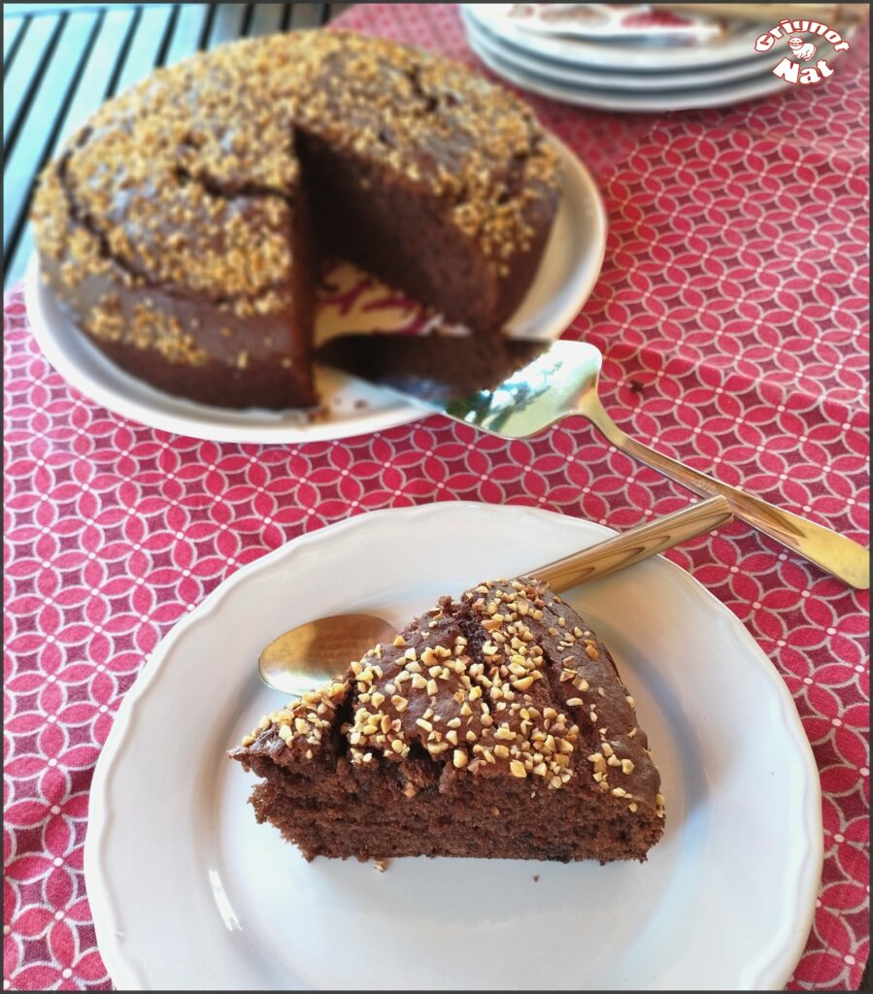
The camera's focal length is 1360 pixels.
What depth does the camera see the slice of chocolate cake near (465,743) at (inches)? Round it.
17 in.

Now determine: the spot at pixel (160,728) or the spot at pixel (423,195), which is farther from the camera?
The spot at pixel (423,195).

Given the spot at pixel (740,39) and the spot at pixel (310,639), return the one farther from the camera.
The spot at pixel (740,39).

